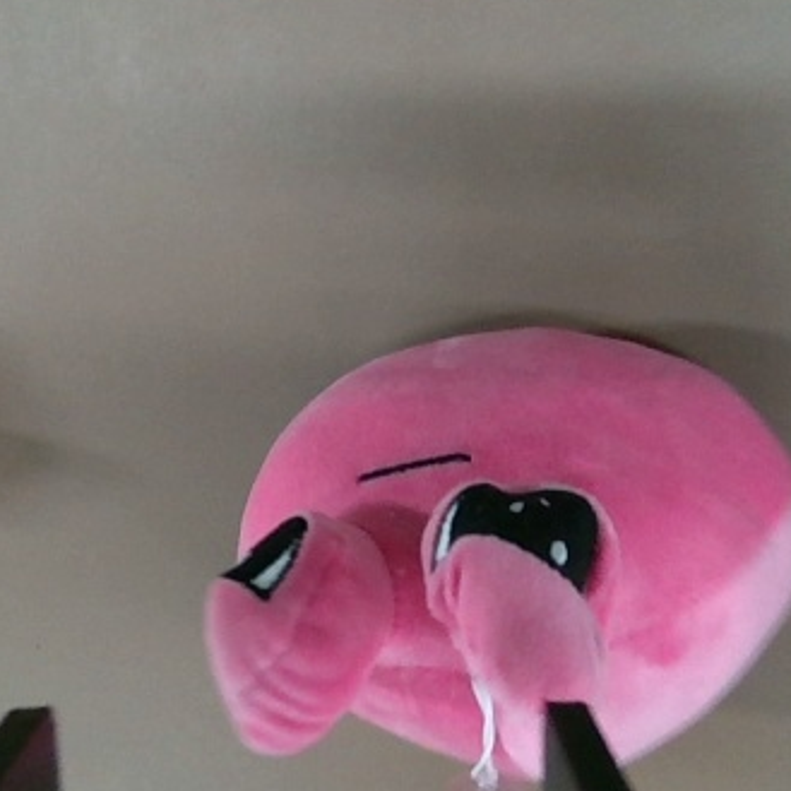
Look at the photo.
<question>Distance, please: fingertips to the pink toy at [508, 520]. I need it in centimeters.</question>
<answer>7.9 cm</answer>
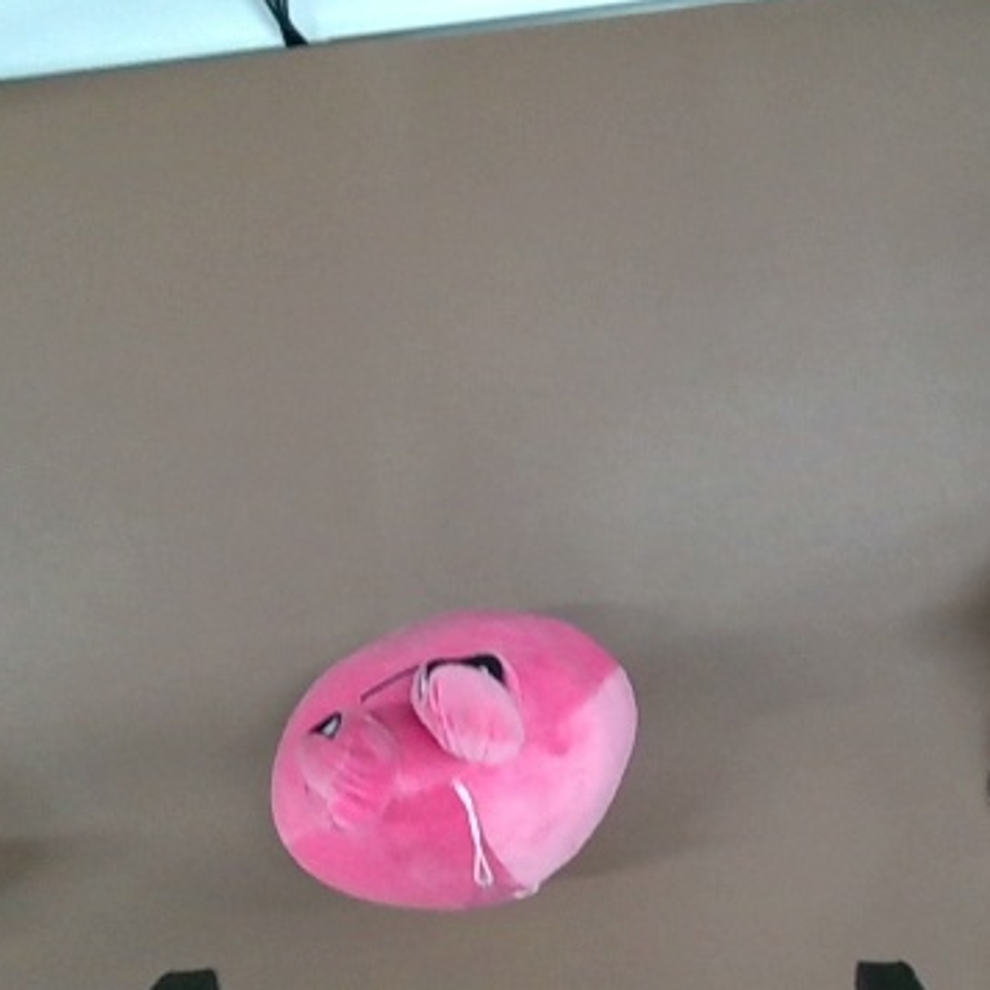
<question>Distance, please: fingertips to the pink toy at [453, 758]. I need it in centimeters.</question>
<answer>31.5 cm</answer>
